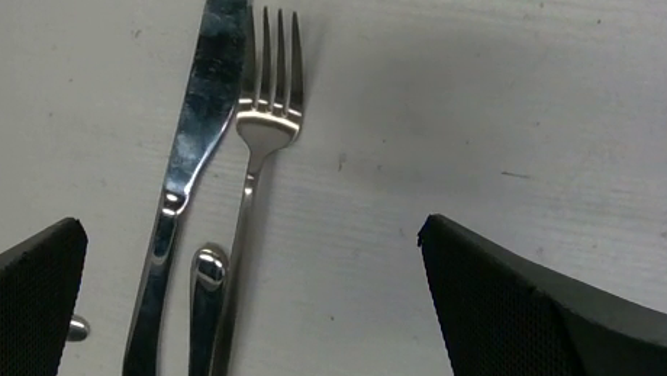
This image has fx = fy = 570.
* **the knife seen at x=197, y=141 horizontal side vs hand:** left
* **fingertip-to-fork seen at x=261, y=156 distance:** 8.6 centimetres
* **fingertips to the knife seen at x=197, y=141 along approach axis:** 7.5 centimetres
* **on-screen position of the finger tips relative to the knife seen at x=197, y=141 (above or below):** below
